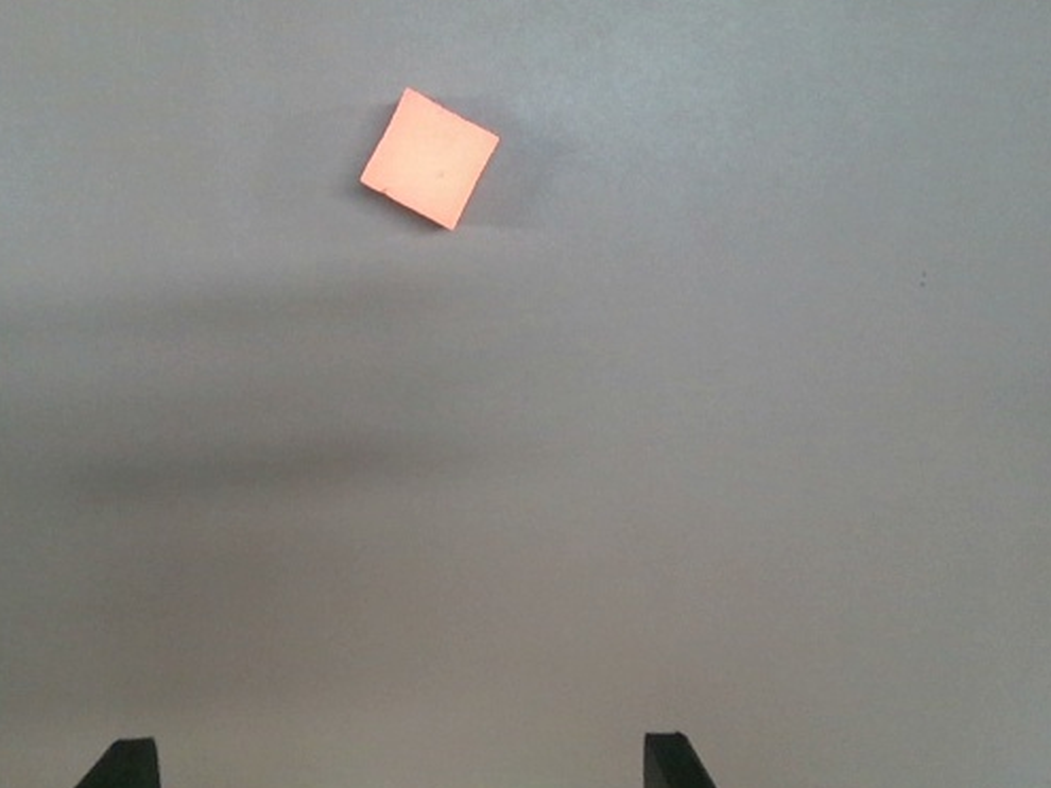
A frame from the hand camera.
How far away does the orange block sit from the point where this was shot (inches)? Answer: 18.8 inches
How wide is the orange block where the fingers would close on it (inches)? Answer: 2.3 inches
